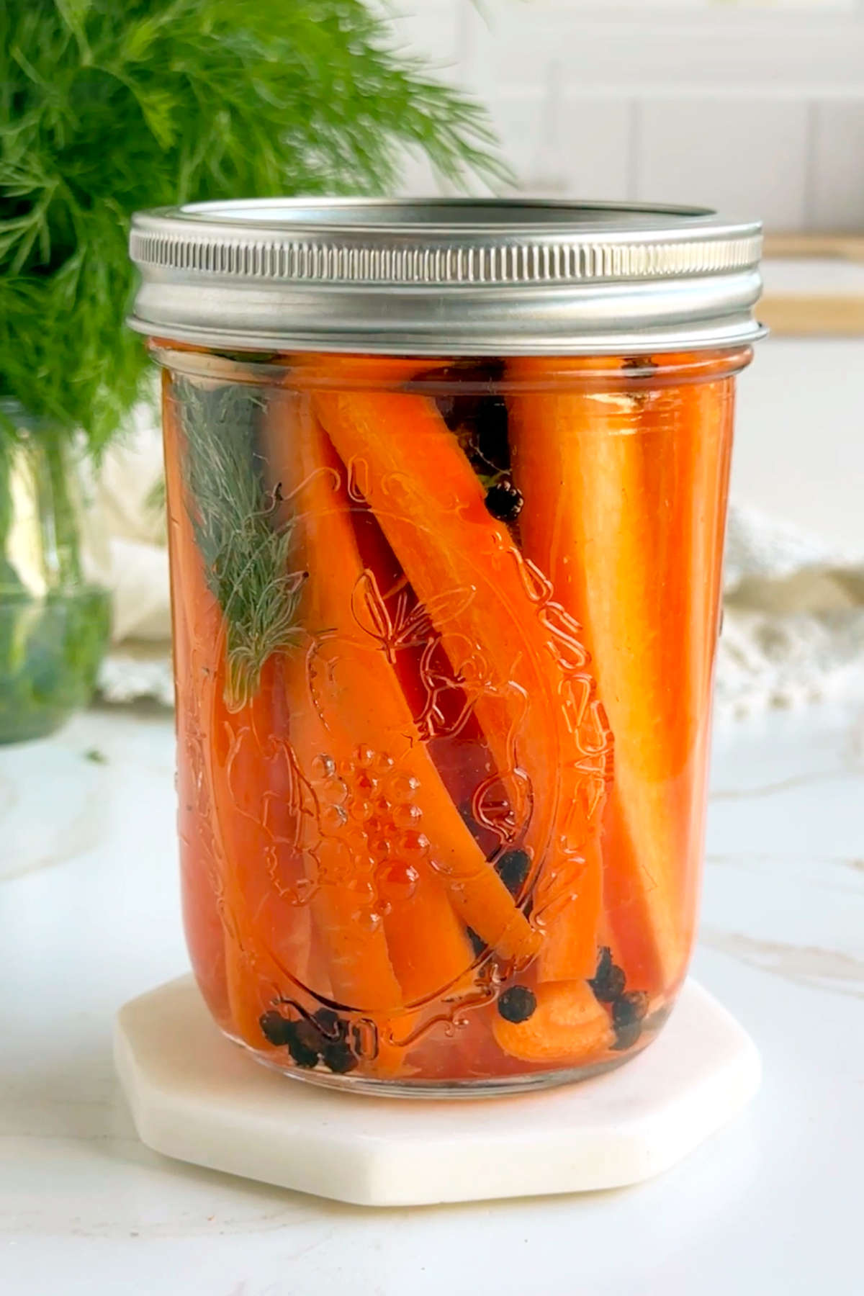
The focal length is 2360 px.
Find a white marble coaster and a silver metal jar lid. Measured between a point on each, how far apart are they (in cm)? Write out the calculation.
White marble coaster: pixel (425, 1133), depth ≈ 34.8 cm
Silver metal jar lid: pixel (446, 276), depth ≈ 32.3 cm
Gap in the image plane ≈ 12.2 cm
Depth gap = 34.8 - 32.3 = 2.5 cm
Total distance = sqrt(gap in the image plane^2 + depth gap^2) = sqrt(12.2^2 + 2.5^2) = 12.5 cm
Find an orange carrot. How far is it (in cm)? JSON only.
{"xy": [233, 793], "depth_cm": 35.7}
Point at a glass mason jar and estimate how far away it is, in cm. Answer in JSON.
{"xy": [443, 622], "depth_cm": 33.7}
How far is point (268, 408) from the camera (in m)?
0.338
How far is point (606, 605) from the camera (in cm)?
34.0
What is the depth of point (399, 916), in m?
0.347
